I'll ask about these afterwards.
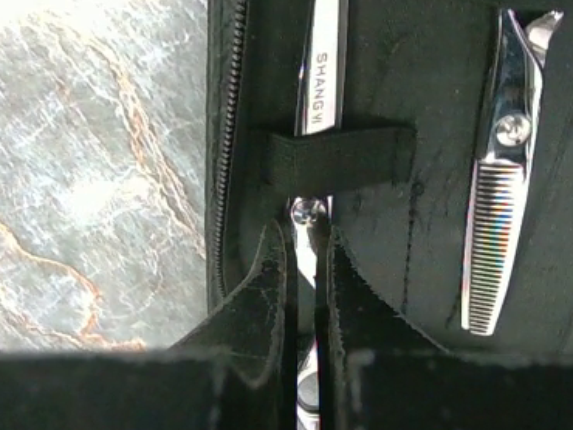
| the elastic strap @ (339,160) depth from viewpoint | 5.4 in |
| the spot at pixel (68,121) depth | 5.5 in |
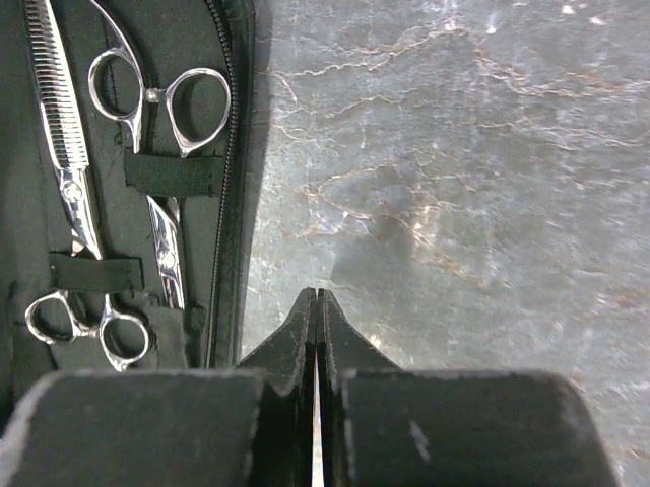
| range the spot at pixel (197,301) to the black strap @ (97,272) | 1.9 in |
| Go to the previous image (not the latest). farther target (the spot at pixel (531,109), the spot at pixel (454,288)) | the spot at pixel (454,288) |
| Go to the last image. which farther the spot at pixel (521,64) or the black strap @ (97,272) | the black strap @ (97,272) |
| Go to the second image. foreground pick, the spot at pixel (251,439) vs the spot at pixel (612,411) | the spot at pixel (251,439) |
